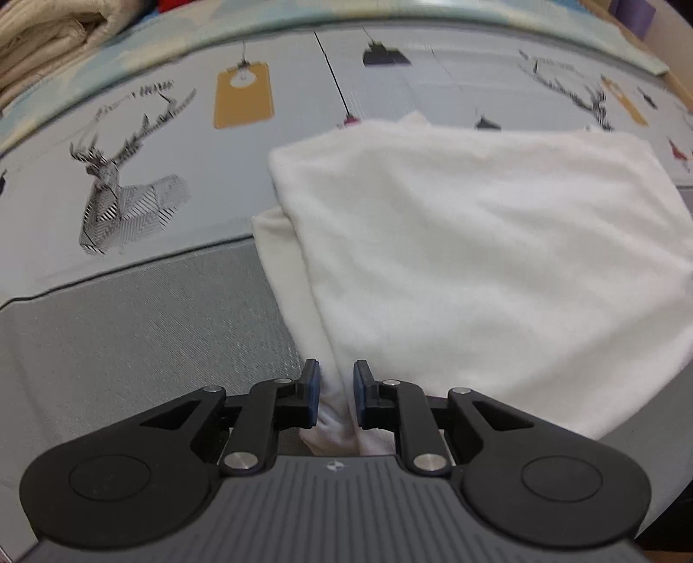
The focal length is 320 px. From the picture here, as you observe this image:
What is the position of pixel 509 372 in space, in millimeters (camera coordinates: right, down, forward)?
(98, 47, 160)

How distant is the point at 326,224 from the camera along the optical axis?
193 millimetres

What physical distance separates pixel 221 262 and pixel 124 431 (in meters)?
0.174

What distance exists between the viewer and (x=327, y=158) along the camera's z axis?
20.5 cm

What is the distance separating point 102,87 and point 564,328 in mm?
631

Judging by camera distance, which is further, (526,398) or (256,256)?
(256,256)

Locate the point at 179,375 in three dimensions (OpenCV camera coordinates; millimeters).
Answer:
(-108, 59, 195)

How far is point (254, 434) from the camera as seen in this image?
2.72 inches

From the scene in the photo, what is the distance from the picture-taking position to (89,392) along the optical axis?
0.614 ft

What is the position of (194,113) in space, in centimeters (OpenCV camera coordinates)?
(-15.4, -18.8, 28.1)

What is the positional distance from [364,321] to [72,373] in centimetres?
24.2

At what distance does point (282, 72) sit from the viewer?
0.301m

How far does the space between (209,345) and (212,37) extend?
17.01 inches

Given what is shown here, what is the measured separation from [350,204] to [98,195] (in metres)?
0.262

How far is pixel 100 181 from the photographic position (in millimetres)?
256

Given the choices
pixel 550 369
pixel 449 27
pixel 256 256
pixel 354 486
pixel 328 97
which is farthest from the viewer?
pixel 449 27

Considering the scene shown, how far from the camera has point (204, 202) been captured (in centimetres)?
24.1

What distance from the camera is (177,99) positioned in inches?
11.54

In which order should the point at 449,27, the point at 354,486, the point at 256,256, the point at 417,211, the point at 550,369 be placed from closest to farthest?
the point at 354,486 → the point at 550,369 → the point at 417,211 → the point at 256,256 → the point at 449,27

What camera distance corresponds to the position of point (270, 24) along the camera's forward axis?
0.336 m

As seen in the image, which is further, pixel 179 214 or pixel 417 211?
pixel 179 214

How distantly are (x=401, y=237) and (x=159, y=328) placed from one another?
17.9 centimetres

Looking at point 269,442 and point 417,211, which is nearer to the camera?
point 269,442
